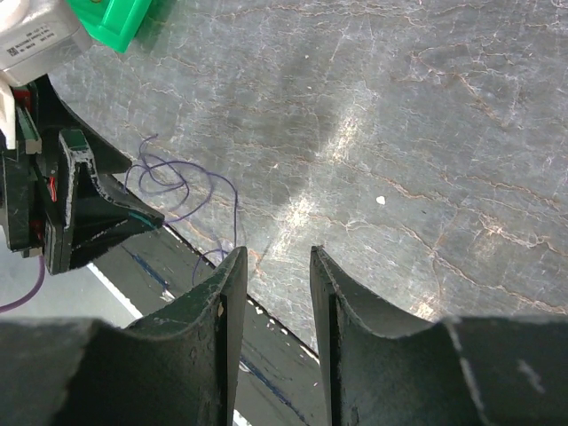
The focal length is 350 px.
Q: What distance lies between the green plastic bin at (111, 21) and the tips of the gripper (mm)? Digits only.
A: 322
